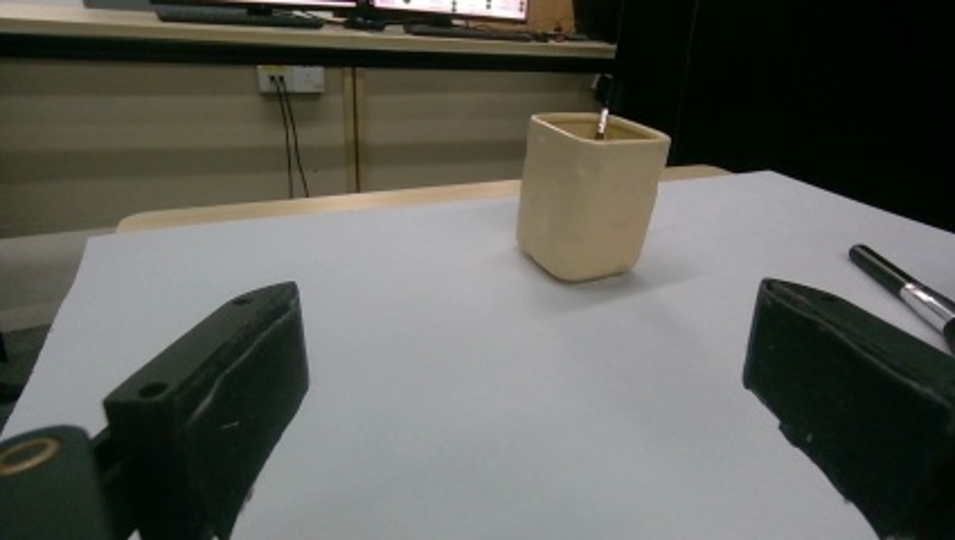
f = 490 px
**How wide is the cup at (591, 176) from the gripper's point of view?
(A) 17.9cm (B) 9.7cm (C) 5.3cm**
B

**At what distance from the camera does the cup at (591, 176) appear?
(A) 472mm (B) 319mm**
B

